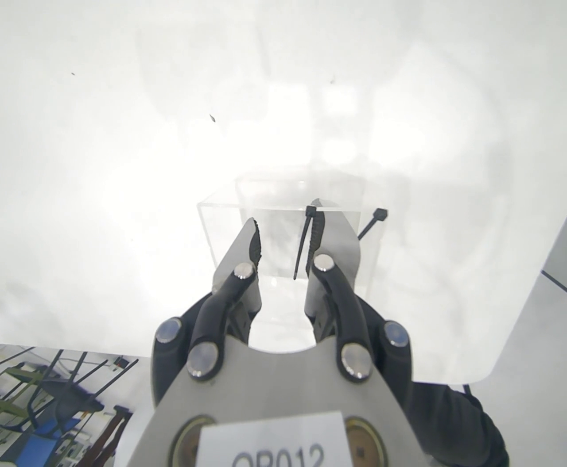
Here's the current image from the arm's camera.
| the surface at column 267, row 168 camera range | 0.132 m. |
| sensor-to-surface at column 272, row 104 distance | 0.112 m. |
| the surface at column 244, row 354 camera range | 0.063 m. |
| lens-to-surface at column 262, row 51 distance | 0.100 m. |
